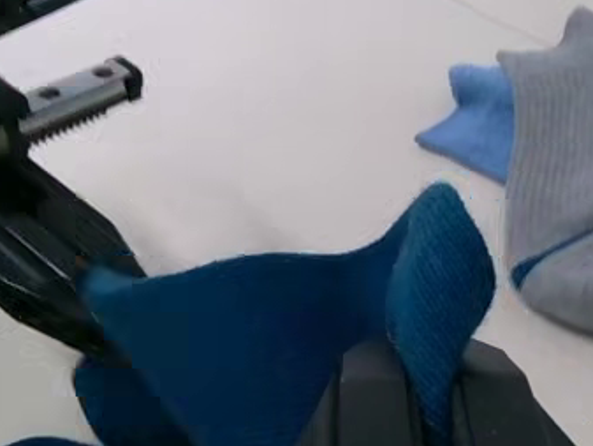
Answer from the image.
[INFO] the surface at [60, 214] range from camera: 185 mm
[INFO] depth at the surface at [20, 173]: 193 mm
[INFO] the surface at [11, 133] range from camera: 192 mm
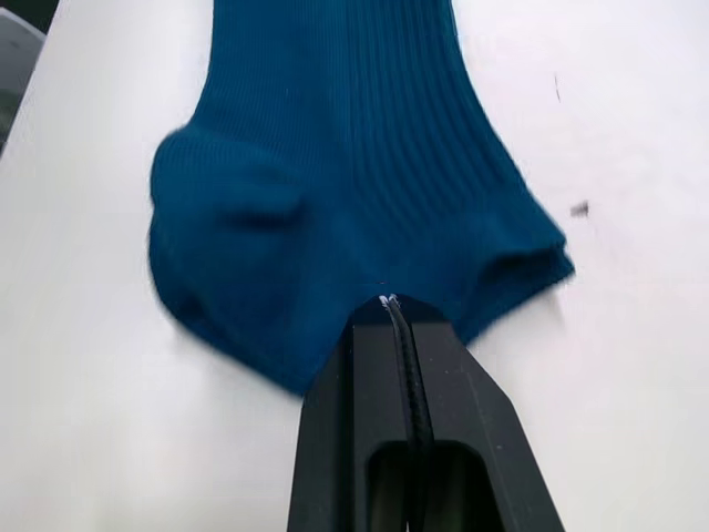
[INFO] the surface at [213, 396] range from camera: 93 mm
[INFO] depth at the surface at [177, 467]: 87 mm
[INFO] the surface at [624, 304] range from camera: 111 mm
